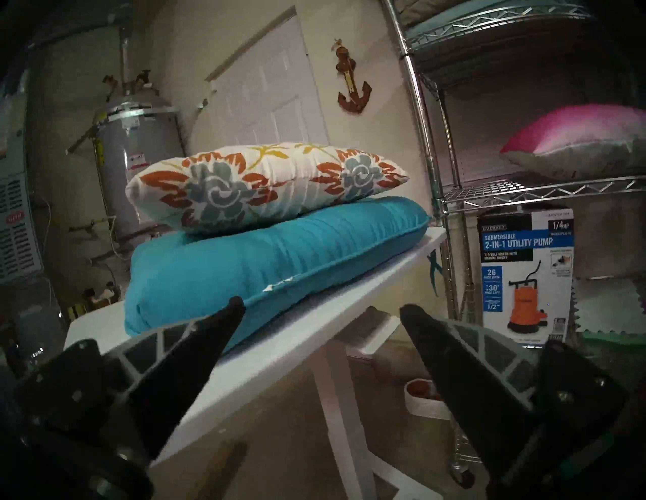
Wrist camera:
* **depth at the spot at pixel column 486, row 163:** 93cm
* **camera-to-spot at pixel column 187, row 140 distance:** 191cm
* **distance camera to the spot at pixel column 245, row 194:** 24cm
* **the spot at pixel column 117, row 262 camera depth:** 150cm
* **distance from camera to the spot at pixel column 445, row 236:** 49cm
